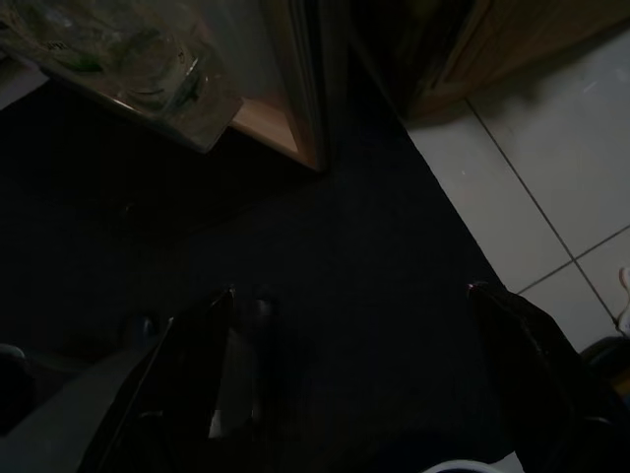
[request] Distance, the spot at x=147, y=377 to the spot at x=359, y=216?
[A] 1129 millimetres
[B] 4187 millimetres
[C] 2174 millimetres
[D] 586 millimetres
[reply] [D]
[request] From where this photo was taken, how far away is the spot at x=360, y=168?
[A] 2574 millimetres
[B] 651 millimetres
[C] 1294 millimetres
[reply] [B]
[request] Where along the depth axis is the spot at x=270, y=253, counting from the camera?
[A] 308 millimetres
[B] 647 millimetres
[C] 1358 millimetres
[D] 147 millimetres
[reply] [B]
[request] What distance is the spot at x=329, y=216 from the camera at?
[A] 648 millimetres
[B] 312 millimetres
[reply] [A]
